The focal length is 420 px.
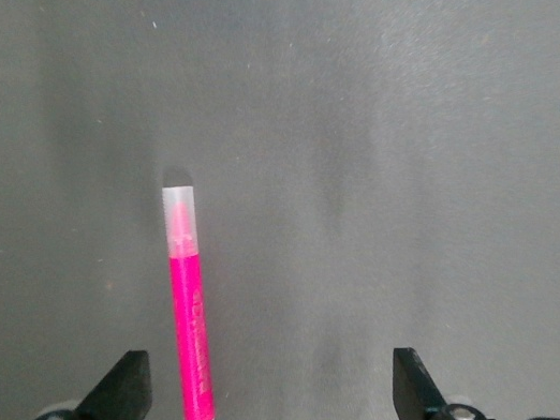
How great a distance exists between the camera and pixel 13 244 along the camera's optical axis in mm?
228

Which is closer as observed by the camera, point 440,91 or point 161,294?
point 440,91

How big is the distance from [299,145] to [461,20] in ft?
0.33

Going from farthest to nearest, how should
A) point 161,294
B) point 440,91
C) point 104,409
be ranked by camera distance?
point 161,294 → point 440,91 → point 104,409

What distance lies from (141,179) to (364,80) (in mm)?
125

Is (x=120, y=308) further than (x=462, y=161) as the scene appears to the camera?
Yes

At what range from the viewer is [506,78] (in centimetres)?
20.2

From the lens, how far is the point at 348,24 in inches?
8.05

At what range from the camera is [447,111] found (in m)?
0.20

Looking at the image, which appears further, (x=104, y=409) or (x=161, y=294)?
(x=161, y=294)

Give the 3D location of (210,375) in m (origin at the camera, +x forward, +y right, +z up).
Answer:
(0.228, -0.038, -0.091)

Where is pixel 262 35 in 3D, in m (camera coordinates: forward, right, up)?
(0.208, -0.009, 0.086)

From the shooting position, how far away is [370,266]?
0.708 feet

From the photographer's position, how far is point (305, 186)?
21.4 centimetres

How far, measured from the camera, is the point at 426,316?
0.22 meters

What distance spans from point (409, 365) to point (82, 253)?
178mm

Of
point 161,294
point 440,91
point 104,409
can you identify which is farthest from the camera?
point 161,294

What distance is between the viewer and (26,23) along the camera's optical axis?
0.708 feet

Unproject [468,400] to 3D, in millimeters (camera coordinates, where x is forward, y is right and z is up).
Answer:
(219, 103, -104)

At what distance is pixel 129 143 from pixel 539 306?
9.11 inches

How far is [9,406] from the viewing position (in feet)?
0.78

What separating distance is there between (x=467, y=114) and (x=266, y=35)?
107 millimetres
